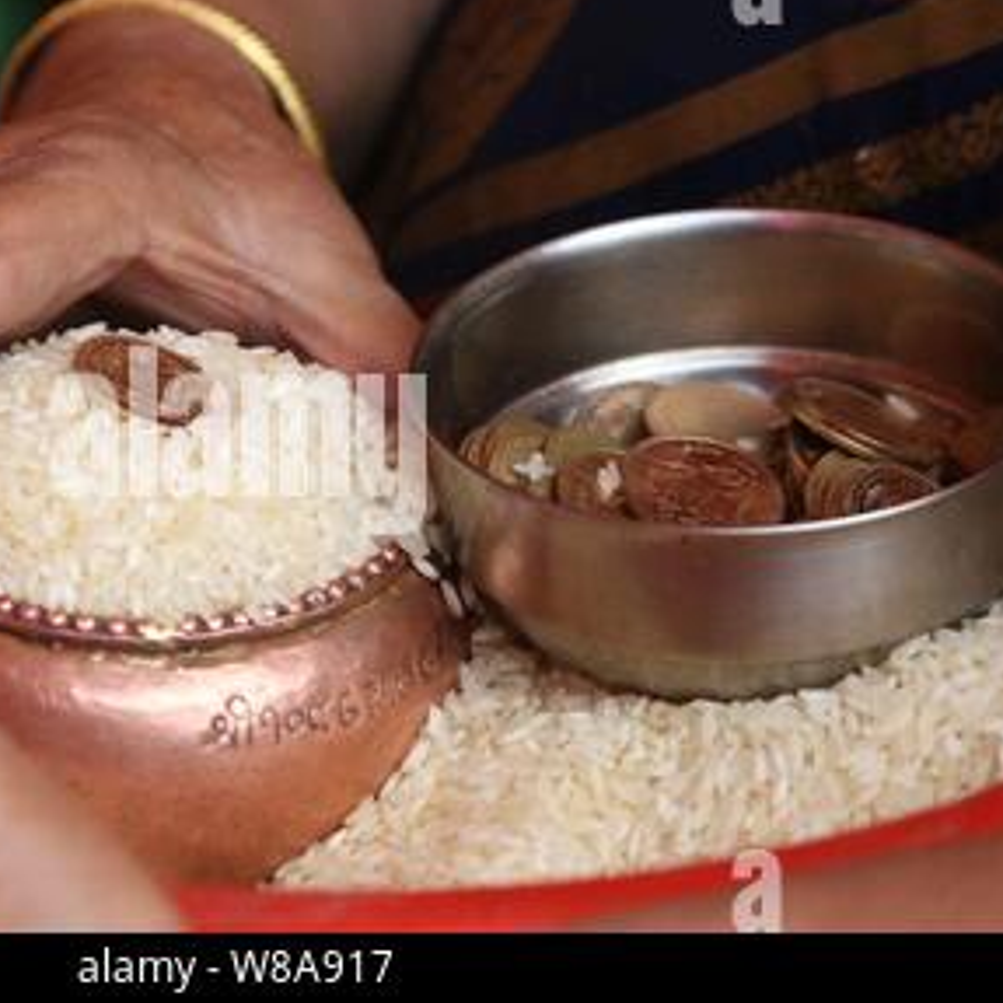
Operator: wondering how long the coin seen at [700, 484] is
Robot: About 28 millimeters
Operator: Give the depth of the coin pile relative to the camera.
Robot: About 592 millimeters
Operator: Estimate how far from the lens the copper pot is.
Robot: About 542 millimeters
